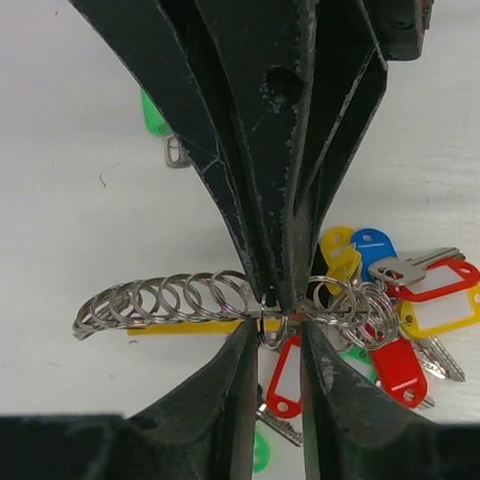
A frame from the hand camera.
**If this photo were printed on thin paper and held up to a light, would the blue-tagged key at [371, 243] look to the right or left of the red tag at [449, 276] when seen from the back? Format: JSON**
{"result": "right"}

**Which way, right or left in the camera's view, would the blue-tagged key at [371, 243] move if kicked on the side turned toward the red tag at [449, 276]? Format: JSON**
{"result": "left"}

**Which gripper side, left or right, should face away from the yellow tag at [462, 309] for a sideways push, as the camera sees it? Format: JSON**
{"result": "left"}

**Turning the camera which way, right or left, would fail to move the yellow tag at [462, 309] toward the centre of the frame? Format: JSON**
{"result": "left"}

